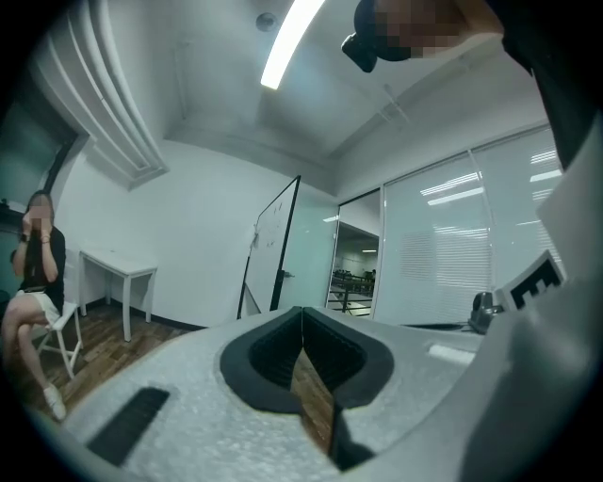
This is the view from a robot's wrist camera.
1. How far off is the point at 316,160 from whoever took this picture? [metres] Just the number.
2.59
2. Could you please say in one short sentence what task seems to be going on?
No clear task can be seen, as the gripper does not appear to be holding anything while a person leans over it.
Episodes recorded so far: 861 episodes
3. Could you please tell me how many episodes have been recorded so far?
861 episodes
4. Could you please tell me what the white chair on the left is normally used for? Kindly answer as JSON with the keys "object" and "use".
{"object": "white chair", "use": "sitting on"}
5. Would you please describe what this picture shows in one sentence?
A wide-angle view past a gripper with black jaws shows a white-walled room with a seated person on the left, a small white table, a board with a dark frame, frosted glass panels and another person leaning in at the top right.
